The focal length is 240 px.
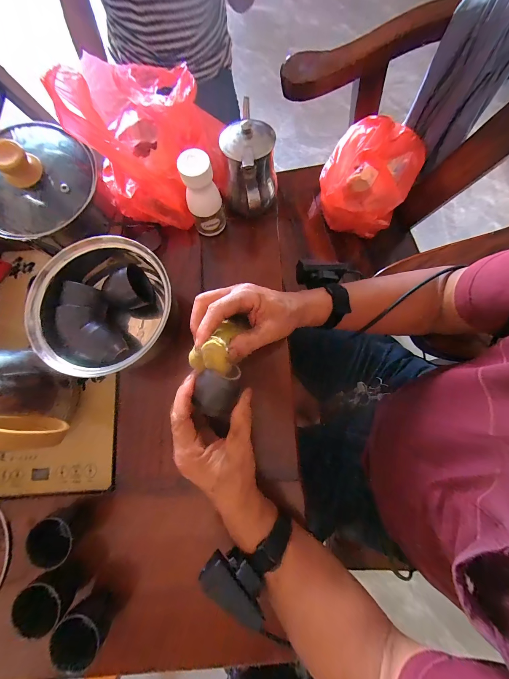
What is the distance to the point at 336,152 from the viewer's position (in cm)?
60.0

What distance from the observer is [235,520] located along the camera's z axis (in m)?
0.259

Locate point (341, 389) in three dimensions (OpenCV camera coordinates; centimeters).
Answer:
(18.5, 10.5, 51.6)

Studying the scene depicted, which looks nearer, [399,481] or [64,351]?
[64,351]

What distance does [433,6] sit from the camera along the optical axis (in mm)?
444

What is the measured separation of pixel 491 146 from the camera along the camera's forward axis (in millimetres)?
503

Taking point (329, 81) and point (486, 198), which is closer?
point (329, 81)

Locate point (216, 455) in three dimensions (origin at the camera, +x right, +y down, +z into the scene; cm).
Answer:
(-4.0, 12.1, 25.4)

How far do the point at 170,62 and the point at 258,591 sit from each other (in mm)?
1141

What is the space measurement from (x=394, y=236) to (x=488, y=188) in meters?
0.722

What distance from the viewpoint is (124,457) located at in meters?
0.324

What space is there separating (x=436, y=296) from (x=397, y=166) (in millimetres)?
416

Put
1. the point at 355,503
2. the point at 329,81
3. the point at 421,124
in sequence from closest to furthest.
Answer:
the point at 355,503, the point at 329,81, the point at 421,124

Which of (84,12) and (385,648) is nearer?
(385,648)

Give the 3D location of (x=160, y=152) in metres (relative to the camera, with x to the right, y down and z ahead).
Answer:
(-0.134, -0.266, 0.347)

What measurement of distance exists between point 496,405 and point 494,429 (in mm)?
24

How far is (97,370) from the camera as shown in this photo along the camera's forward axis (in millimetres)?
267

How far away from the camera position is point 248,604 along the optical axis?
24.2 cm

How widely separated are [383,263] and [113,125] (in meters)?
0.707

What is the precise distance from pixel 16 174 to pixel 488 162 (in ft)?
2.723

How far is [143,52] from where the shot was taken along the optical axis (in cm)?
66.6

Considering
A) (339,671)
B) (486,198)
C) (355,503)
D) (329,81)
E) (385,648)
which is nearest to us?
(339,671)

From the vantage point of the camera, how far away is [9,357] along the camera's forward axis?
0.951ft
